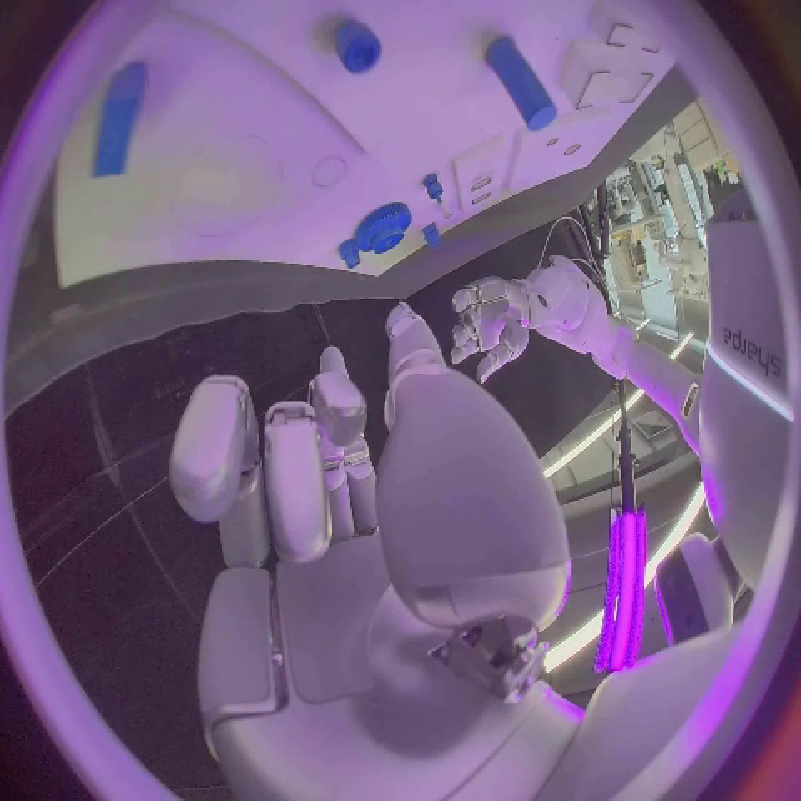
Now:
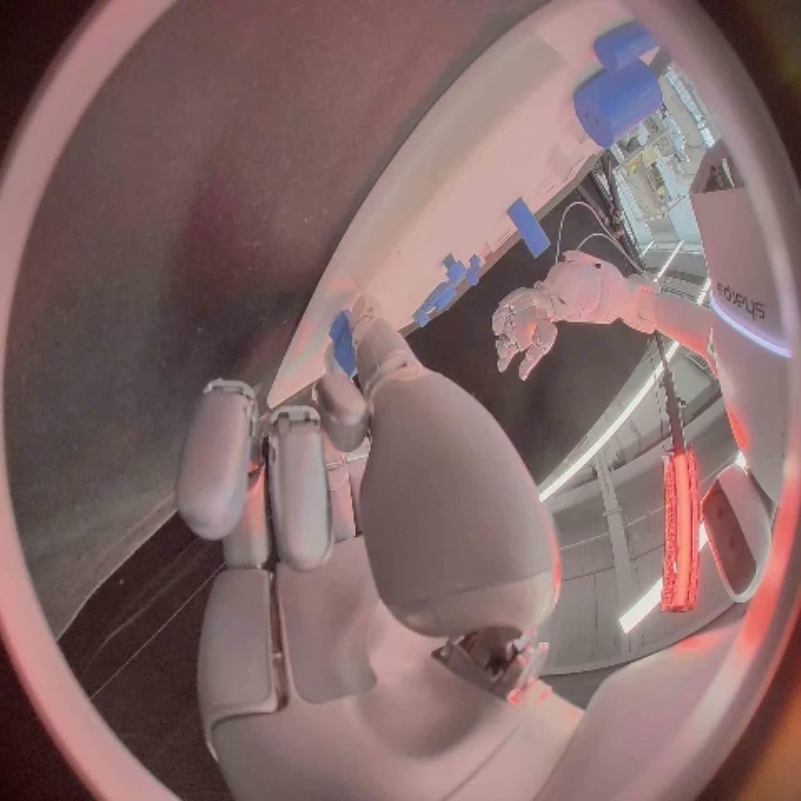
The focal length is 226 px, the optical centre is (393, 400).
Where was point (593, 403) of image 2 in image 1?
[540, 440]
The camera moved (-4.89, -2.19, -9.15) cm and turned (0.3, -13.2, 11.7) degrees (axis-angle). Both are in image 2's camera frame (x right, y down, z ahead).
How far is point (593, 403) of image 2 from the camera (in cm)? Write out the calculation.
Match in image 1: (540, 440)
Lens distortion: too large to triangulate
Estimated depth ~ 104.6 cm
